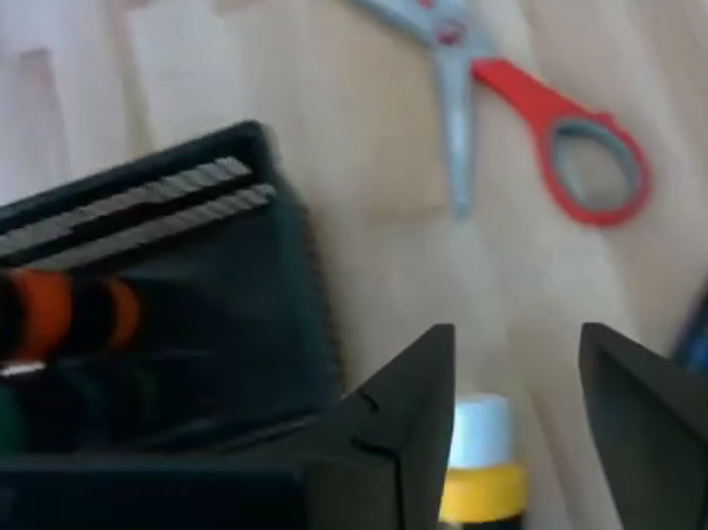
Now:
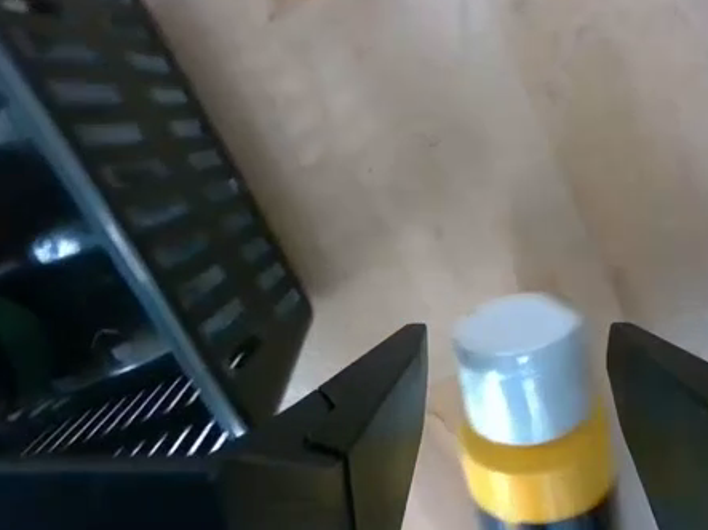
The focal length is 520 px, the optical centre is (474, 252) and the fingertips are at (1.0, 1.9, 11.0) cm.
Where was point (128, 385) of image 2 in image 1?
[208, 437]
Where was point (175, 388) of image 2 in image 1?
[250, 433]
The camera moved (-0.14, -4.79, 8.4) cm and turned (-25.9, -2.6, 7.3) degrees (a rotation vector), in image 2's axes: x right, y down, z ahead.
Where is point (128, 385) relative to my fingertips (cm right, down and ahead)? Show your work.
Same point in image 1: (208, 437)
Lens distortion: small
With the camera's turn undone = (208, 437) rotated by (25.9, 2.6, -7.3) degrees = (262, 222)
Shift in y = 222 − 385 = -163 px
Pixels from centre = 222 − 252 = -30 px
Depth = (focal length × move down − pixels from centre × move ahead) / shift = (520 × (-4.79) − (-30) × 8.4) / (-163) = (-2490.8 − (-252)) / (-163) = -2238.8 / (-163) = 13.7 cm
Right of the camera ≈ -9.3 cm
Down from the camera ≈ 3.6 cm
Offset = (right, down, depth) − fingertips = (-9.3, 3.6, 13.7) − (1.0, 1.9, 11.0) = (-10.3, 1.7, 2.7) cm
Would closing now pinch that exact spot? no
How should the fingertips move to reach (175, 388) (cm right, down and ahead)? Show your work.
Same point in image 1: (250, 433)
Lens distortion: small
With the camera's turn undone = (250, 433) rotated by (25.9, 2.6, -7.3) degrees = (298, 214)
Shift in y = 214 − 388 = -174 px
Pixels from centre = 214 − 252 = -38 px
Depth = (focal length × move down − pixels from centre × move ahead) / shift = (520 × (-4.79) − (-38) × 8.4) / (-174) = (-2490.8 − (-319.2)) / (-174) = -2171.6 / (-174) = 12.5 cm
Right of the camera = (x − centre x) × depth / focal length = (175 − 474) × 12.5 / 520 = -7.2 cm
Down from the camera = (y − centre y) × depth / focal length = (388 − 252) × 12.5 / 520 = 3.3 cm
Offset = (right, down, depth) − fingertips = (-7.2, 3.3, 12.5) − (1.0, 1.9, 11.0) = (-8.2, 1.4, 1.5) cm
Would closing now pinch that exact spot? no
